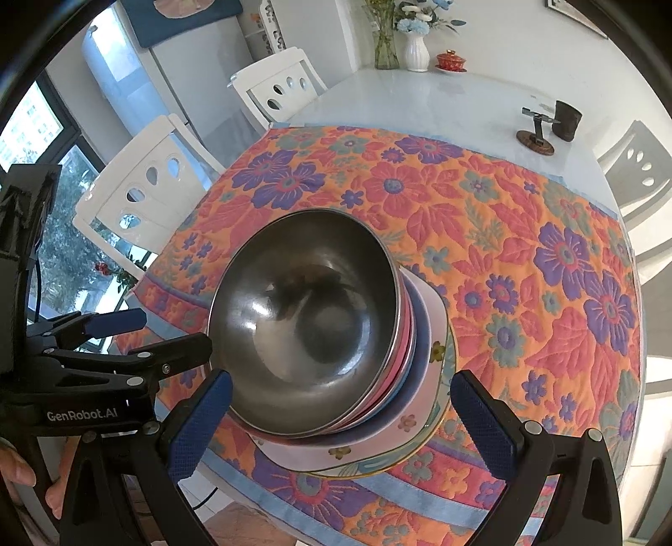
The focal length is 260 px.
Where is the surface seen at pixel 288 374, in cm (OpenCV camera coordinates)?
(-3.0, 4.6, 14.8)

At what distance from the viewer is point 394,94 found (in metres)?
0.51

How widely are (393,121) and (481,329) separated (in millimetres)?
433

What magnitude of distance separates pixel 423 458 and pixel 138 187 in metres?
0.69

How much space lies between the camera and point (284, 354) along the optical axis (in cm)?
15.4

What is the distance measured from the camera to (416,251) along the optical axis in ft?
0.88

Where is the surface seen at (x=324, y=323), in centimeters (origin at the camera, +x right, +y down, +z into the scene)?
(-0.9, 1.6, 15.9)

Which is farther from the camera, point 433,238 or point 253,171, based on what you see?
point 253,171

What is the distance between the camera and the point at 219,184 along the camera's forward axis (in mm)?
400

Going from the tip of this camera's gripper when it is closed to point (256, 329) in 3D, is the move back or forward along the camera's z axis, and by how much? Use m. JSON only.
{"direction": "forward", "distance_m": 0.027}

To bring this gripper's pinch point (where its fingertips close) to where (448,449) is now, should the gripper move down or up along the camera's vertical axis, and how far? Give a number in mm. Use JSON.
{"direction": "down", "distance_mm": 88}

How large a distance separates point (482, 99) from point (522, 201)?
0.46 meters

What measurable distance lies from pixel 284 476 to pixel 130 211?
596 mm

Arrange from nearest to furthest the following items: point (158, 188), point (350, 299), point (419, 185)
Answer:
point (350, 299)
point (419, 185)
point (158, 188)

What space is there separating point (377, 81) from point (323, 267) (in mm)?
776

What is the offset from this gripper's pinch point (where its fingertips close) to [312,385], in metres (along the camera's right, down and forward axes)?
(-0.016, 0.014, 0.013)

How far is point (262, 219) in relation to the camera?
13.12 inches

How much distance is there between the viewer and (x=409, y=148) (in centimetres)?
35.7

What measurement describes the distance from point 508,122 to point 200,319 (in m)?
0.71

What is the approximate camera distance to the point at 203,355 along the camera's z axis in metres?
0.13

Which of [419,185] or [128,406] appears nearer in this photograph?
[128,406]

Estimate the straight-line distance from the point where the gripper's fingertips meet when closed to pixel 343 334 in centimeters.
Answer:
2.7

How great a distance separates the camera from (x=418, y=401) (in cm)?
16.0

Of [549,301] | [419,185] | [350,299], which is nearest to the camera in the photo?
[350,299]

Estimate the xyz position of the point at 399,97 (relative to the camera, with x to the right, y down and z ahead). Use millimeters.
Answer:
(149, -491, 491)

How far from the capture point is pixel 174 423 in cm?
6.5

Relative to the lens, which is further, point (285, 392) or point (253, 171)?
point (253, 171)
